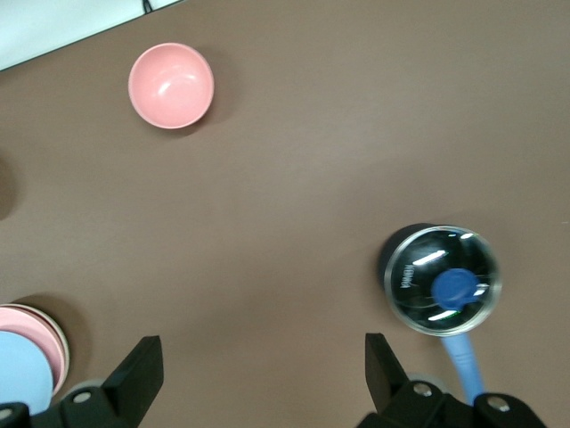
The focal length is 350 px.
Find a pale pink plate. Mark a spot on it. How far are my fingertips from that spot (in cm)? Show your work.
Where the fingertips would meet: at (264, 341), depth ≈ 16.4 cm
Pale pink plate: at (171, 79), depth ≈ 59.6 cm
Forward = object depth - fingertip depth = 59.6 - 16.4 = 43.2 cm
Right of the fingertips ≈ -19.1 cm
Down from the fingertips ≈ -29.6 cm
Distance = √(forward² + right² + down²) = √(43.2² + (-19.1)² + (-29.6)²) = 55.7 cm
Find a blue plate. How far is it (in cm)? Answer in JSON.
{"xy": [27, 379], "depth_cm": 60.1}
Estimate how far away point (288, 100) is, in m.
0.60
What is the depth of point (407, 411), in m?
0.09
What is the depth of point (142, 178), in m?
0.61
